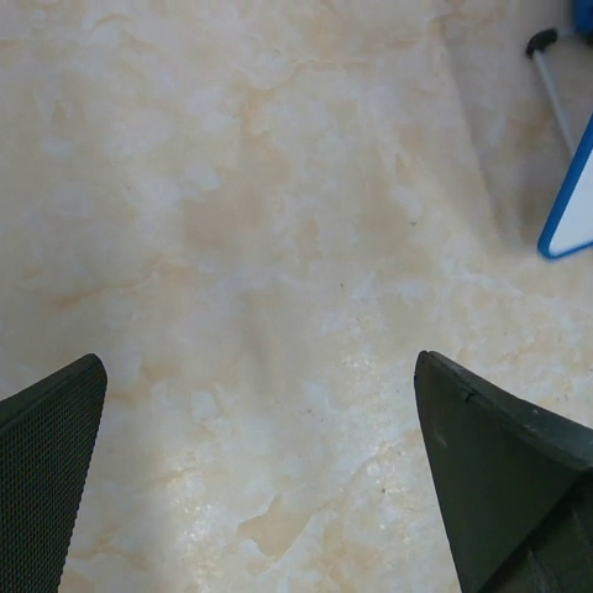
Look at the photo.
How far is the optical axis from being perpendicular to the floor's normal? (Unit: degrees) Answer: ~72°
